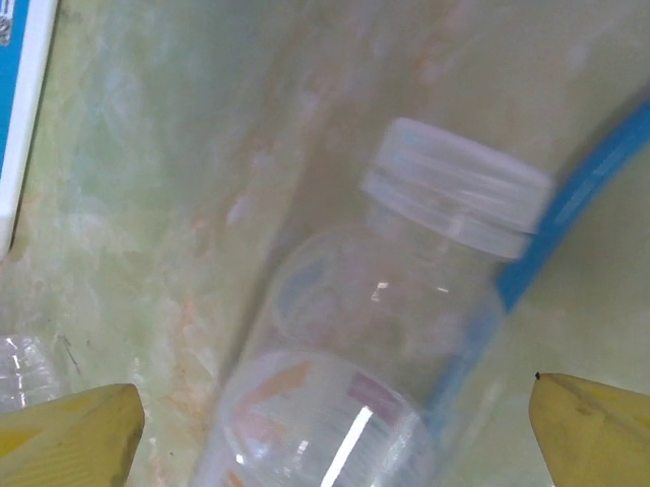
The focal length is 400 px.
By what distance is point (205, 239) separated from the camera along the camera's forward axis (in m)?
0.176

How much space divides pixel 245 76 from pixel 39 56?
0.127 meters

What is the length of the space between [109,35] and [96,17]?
12 mm

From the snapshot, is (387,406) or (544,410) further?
(387,406)

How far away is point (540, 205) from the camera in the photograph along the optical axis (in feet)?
0.372

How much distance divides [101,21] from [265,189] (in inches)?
4.86

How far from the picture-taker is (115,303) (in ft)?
0.702

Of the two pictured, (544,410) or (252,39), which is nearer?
(544,410)

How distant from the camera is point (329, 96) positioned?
13.9 cm

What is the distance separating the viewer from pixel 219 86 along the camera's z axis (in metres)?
0.161

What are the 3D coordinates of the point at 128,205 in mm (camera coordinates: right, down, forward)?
(-100, -19, 197)

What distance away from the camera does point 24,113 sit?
209mm

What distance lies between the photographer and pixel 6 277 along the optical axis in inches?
10.51

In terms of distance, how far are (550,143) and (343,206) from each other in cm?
6.7

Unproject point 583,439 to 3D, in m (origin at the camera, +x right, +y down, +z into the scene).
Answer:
(0.049, 0.037, 0.075)

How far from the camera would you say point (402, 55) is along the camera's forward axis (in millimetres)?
125

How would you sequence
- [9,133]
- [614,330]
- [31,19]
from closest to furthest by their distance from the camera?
[614,330]
[31,19]
[9,133]
